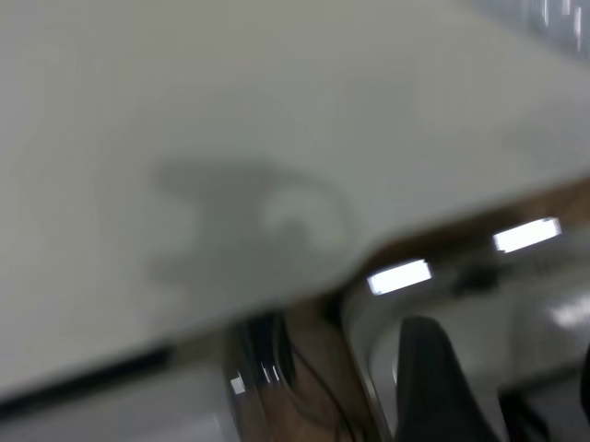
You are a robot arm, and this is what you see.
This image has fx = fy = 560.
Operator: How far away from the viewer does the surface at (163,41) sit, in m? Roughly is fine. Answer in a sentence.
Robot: The surface at (163,41) lies at roughly 0.45 m from the camera.
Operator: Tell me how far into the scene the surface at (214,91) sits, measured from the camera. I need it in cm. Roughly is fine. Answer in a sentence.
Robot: Measured from the camera, the surface at (214,91) is 45 cm away.
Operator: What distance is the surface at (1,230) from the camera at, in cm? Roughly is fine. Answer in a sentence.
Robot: From the viewpoint of this photo, the surface at (1,230) is 45 cm away.
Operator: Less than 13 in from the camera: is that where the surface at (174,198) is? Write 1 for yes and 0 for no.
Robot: 0
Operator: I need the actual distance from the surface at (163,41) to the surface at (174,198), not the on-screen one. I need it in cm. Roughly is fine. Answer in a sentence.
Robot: As the crow flies, the surface at (163,41) to the surface at (174,198) is 12 cm.
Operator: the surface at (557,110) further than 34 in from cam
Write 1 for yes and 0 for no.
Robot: 0
